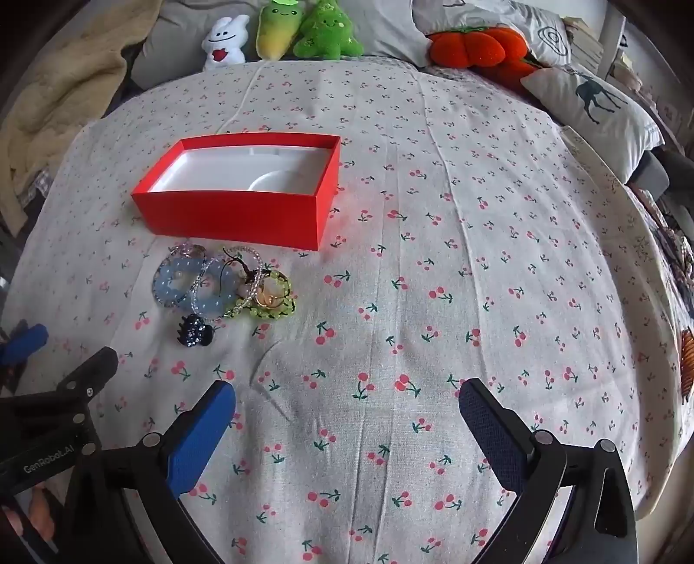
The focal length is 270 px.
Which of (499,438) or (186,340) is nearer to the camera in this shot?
(499,438)

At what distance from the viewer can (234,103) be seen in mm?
313

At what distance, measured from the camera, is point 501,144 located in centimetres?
31.8

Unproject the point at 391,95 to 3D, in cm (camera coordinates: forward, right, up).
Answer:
(32.7, 7.0, 33.6)

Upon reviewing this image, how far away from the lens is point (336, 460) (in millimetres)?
136

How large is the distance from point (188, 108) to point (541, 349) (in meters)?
0.595

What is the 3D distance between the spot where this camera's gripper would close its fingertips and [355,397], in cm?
3.3

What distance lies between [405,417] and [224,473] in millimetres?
117

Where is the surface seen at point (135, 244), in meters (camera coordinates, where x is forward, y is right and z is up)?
(0.200, -0.213, 0.061)

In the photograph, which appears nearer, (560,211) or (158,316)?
(158,316)

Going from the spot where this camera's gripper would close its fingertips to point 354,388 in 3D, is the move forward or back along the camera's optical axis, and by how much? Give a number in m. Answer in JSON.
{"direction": "forward", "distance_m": 0.030}

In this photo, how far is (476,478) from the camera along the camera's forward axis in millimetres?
131

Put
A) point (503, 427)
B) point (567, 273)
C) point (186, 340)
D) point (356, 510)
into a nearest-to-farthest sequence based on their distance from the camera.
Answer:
point (503, 427) → point (356, 510) → point (186, 340) → point (567, 273)

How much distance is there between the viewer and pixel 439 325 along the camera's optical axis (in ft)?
0.608

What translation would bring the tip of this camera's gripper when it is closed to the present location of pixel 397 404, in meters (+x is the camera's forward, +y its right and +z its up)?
(0.026, 0.029, -0.024)

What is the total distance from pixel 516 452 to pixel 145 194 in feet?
0.918

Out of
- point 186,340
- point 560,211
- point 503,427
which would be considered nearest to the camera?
point 503,427

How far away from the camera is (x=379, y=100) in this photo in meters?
0.326

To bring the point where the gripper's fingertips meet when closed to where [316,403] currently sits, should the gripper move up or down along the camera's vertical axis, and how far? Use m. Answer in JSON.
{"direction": "down", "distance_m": 0.022}

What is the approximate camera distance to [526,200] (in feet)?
0.855

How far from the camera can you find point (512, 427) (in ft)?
0.223

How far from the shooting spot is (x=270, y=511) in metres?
0.117

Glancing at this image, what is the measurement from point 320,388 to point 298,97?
0.403 metres

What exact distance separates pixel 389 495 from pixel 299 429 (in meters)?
0.068

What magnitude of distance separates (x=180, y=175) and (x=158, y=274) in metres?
0.099

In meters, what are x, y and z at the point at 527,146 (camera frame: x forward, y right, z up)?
(0.317, 0.302, 0.269)
